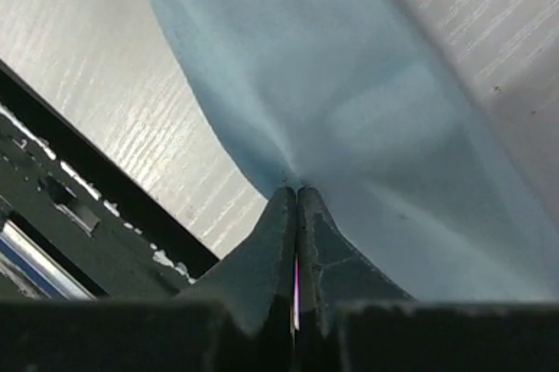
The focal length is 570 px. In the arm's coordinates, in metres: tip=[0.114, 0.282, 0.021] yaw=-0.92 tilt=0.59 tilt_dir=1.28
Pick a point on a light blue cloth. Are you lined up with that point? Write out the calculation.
Light blue cloth: pixel (319, 85)
Going straight down, the gripper lands at: (310, 181)
Gap right in the image ≈ 0.003 m
Gap up in the image ≈ 0.028 m
Image right, in the arm's axes = (cos(yaw), sin(yaw)) = (cos(-0.92), sin(-0.92)) = (0.606, -0.796)
Image up, in the arm's axes = (-sin(yaw), cos(yaw)) = (0.796, 0.606)
Move = gap right × image right + gap up × image up = 0.003 × (0.606, -0.796) + 0.028 × (0.796, 0.606) = (0.024, 0.015) m
Target = tip + move = (0.114, 0.282) + (0.024, 0.015) = (0.138, 0.297) m
Distance to move = √(0.024² + 0.015²) = 0.028 m
Lined up (within 0.02 m)? 0.028 ≥ 0.02, so no
